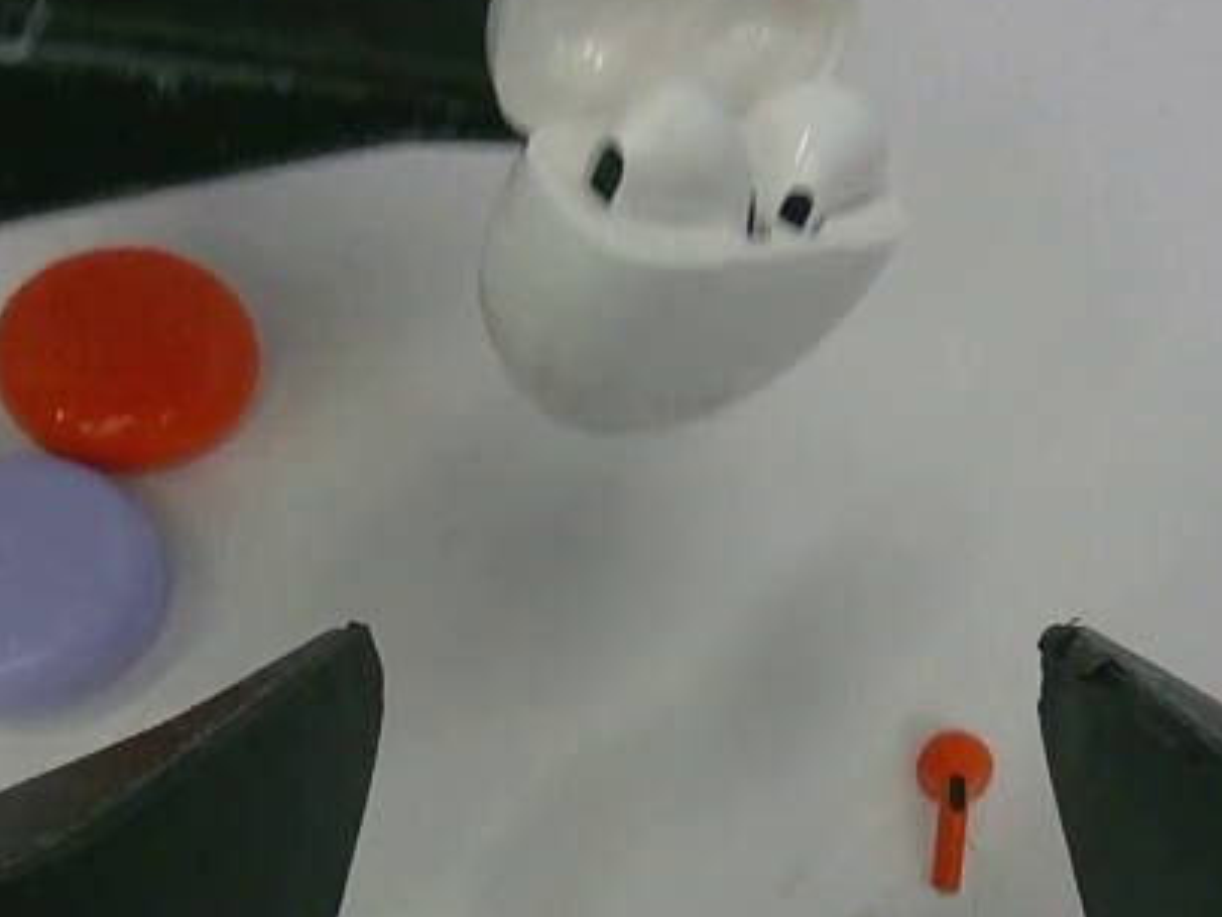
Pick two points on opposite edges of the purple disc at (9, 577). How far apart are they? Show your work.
Actual size ~ 4.7 cm
Opposite edges: (9, 458), (9, 712)
Apparent size = 712 - 458 = 254 px
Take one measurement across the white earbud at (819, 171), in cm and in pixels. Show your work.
Actual size ~ 1.4 cm
Opposite edges: (811, 83), (824, 222)
Apparent size = sqrt((824 - 811)**2 + (222 - 83)**2) = 140 px
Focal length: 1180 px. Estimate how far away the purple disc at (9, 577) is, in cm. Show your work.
Depth = focal length * actual size / apparent size = 1180 * 4.7 / 254 = 21.8 cm
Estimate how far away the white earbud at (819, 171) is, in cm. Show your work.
Depth = focal length * actual size / apparent size = 1180 * 1.4 / 140 = 11.8 cm
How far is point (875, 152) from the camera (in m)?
0.118
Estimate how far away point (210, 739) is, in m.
0.103
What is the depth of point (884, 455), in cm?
28.4
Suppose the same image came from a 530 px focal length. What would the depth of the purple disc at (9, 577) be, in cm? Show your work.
Depth = focal length * actual size / apparent size = 530 * 4.7 / 254 = 9.8 cm
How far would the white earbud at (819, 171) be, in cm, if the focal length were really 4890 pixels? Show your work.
Depth = focal length * actual size / apparent size = 4890 * 1.4 / 140 = 48.9 cm
